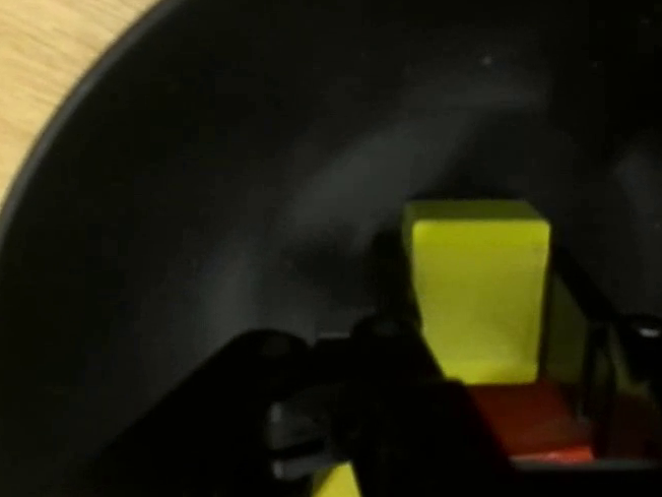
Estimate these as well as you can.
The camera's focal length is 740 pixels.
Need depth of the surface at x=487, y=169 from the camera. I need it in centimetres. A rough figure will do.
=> From the lens, the surface at x=487, y=169 is about 17 cm away.
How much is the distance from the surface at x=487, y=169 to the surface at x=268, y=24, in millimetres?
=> distance from the surface at x=487, y=169 to the surface at x=268, y=24 is roughly 70 mm
